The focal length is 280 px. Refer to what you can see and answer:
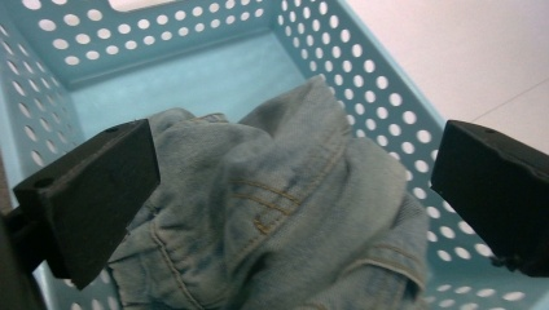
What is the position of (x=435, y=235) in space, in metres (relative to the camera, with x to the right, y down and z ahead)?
(0.112, 0.056, 0.195)

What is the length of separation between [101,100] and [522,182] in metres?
0.256

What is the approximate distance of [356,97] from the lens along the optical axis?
0.705 feet

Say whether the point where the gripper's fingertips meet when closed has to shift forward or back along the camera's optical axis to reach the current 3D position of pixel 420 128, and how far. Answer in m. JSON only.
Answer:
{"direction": "forward", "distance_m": 0.068}

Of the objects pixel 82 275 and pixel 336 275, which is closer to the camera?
pixel 82 275

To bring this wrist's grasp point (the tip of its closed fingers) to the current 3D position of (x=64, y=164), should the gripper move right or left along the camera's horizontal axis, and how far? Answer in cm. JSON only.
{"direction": "left", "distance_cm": 5.0}

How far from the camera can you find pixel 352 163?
11.5 cm

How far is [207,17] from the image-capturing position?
9.51 inches

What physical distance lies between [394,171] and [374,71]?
0.087m

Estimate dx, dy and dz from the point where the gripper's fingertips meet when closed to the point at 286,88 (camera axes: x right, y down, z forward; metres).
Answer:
(0.007, -0.057, 0.150)

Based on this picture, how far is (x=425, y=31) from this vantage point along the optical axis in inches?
12.93

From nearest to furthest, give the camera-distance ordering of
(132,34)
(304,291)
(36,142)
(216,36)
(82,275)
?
1. (82,275)
2. (304,291)
3. (36,142)
4. (132,34)
5. (216,36)

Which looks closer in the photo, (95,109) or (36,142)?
(36,142)

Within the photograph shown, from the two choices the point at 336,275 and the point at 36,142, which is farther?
the point at 36,142

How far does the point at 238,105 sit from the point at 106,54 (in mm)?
111

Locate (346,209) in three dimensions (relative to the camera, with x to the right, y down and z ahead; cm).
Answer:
(2.8, 2.1, 10.9)

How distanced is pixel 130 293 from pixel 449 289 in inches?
7.57

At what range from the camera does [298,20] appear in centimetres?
24.2

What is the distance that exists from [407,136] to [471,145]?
11.9 centimetres

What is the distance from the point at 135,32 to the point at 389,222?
0.225 meters

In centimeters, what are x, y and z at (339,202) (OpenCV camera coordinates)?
(2.5, 1.8, 10.9)

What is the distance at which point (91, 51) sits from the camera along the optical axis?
21.3cm

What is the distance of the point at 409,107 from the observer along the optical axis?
0.178m

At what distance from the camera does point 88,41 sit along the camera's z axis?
0.207 m

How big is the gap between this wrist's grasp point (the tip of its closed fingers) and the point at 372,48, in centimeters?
11.9

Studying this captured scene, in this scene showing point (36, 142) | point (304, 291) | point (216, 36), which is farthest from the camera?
point (216, 36)

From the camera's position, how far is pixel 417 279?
10.7 cm
